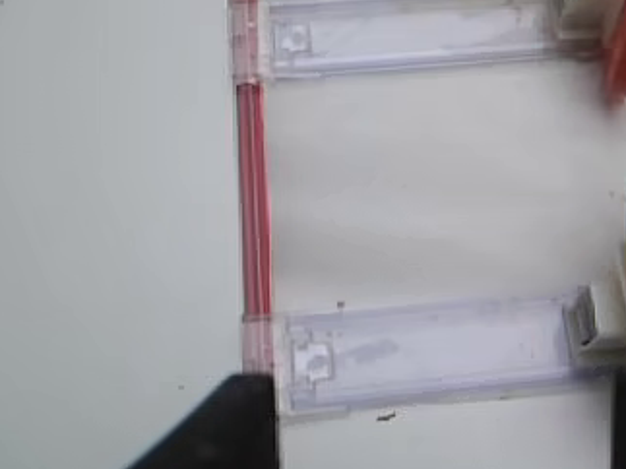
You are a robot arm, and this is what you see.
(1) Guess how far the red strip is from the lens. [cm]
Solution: approx. 38.5 centimetres
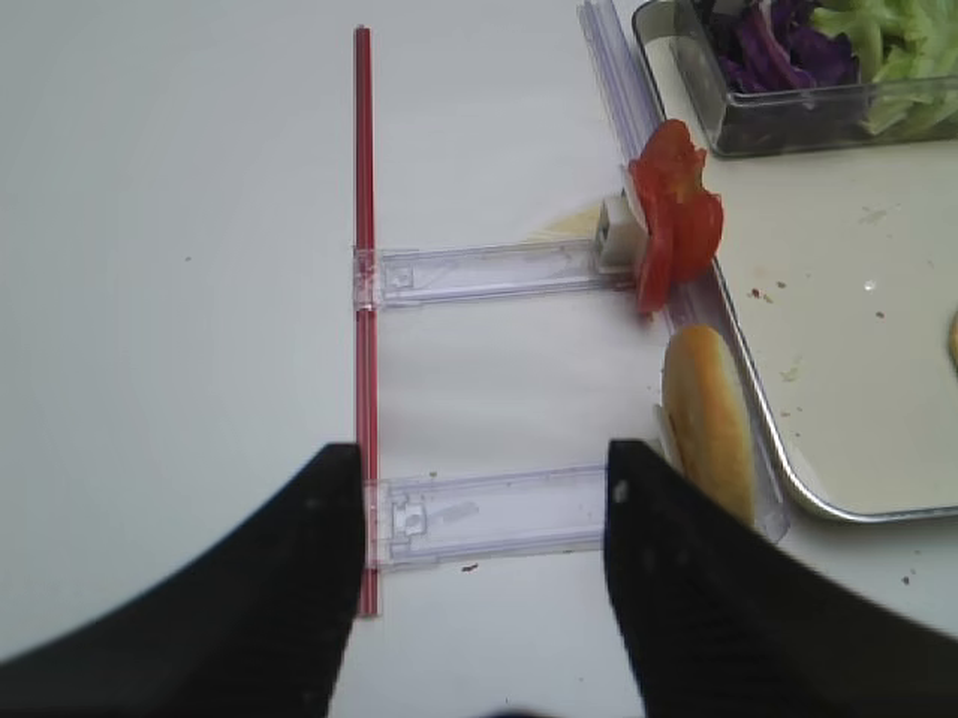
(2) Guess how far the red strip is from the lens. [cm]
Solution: approx. 36.0 centimetres
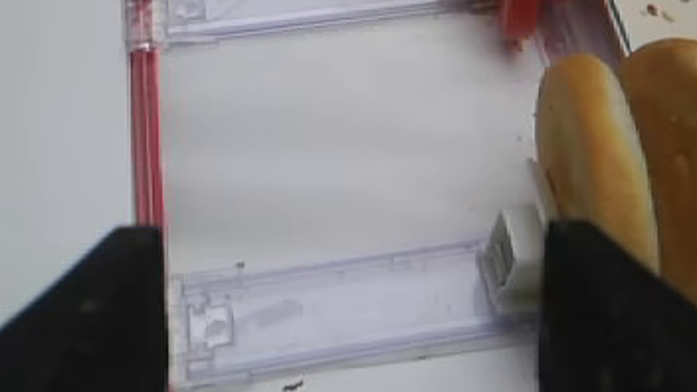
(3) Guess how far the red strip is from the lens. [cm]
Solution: approx. 37.3 centimetres
